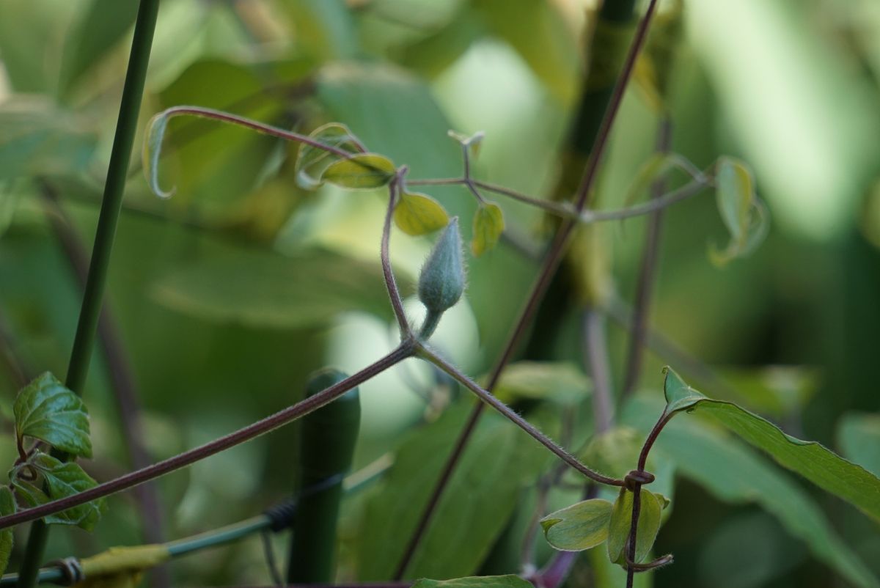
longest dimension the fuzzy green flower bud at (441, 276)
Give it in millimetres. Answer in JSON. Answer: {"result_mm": 21}
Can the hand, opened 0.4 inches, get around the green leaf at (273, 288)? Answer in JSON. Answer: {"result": false}
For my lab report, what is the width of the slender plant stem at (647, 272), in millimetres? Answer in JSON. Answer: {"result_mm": 5}
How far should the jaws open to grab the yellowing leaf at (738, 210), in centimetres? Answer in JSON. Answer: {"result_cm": 1.0}
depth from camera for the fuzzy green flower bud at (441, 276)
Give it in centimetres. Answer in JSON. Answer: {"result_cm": 21.3}
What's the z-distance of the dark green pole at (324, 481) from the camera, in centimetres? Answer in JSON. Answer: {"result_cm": 26.4}
